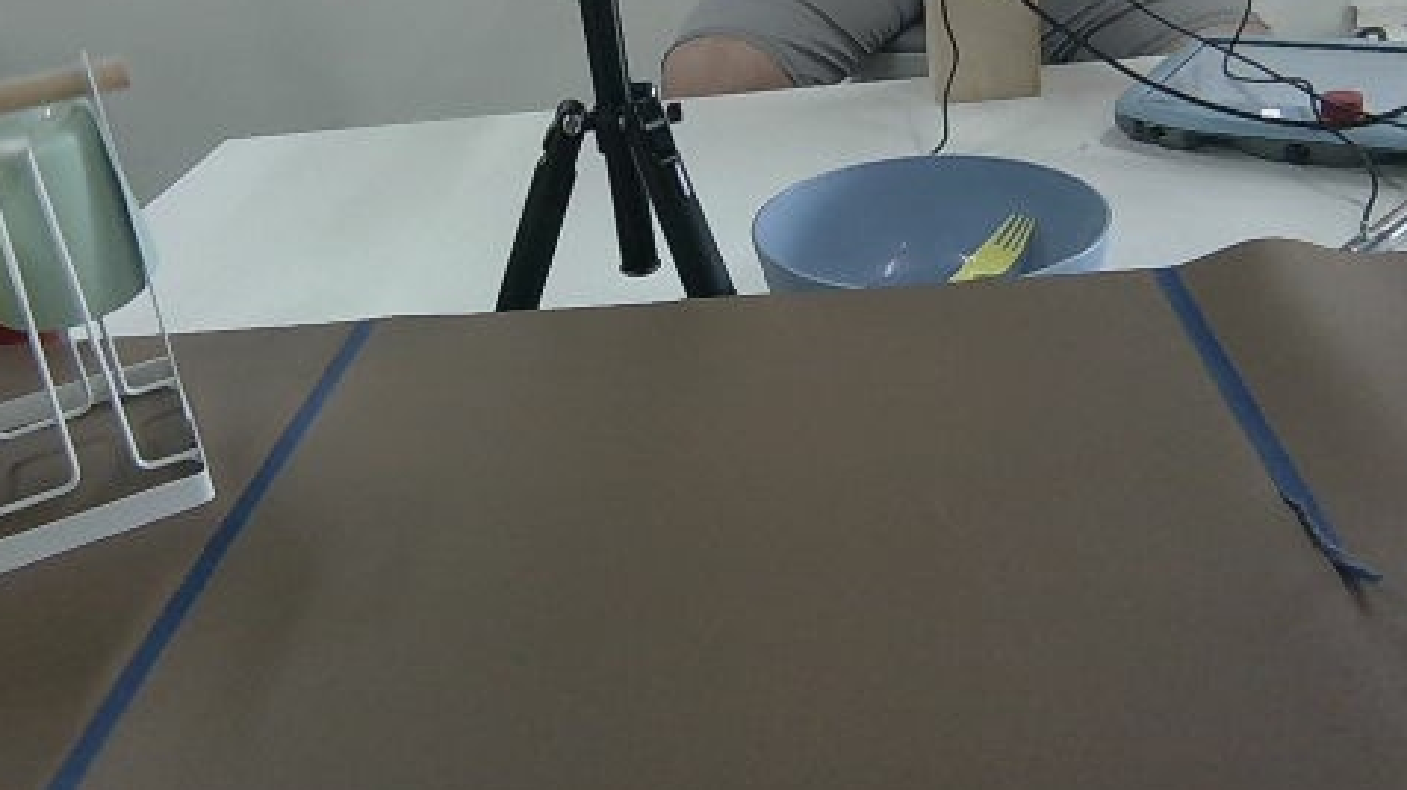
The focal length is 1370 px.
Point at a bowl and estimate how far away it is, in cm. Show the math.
Location: (883, 222)
Edge pixels: (753, 231), (1106, 209)
Size in the image = √((1106 - 753)² + (231 - 209)²) = 354 px
True size ≈ 19.6 cm
Distance = focal length × true size / size in the image = 1370 × 19.6 / 354 = 75.9 cm
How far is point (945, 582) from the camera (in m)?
0.461
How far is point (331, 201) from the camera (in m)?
1.201
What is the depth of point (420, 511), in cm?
54.0
